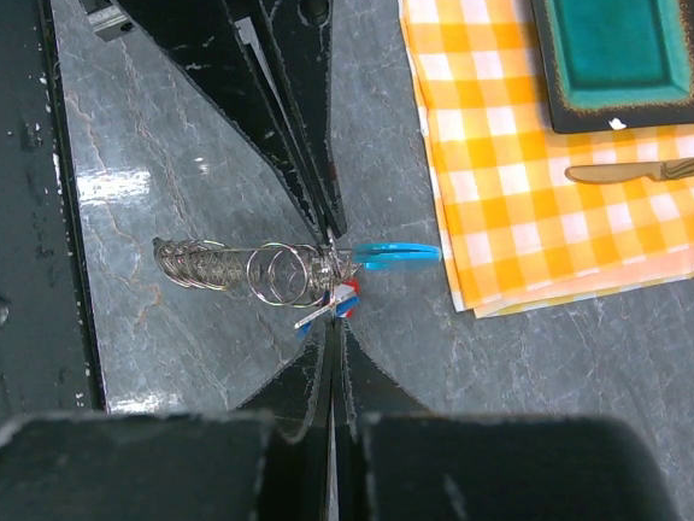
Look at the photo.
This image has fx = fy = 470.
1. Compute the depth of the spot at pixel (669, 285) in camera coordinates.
44.2 centimetres
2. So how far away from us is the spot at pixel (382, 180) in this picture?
36.4 centimetres
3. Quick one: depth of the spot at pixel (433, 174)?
37.4 centimetres
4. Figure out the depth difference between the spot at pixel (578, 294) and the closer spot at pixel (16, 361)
12.5 centimetres
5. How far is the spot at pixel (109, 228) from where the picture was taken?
30.4 centimetres
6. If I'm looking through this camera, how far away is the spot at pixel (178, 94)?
32.5 centimetres
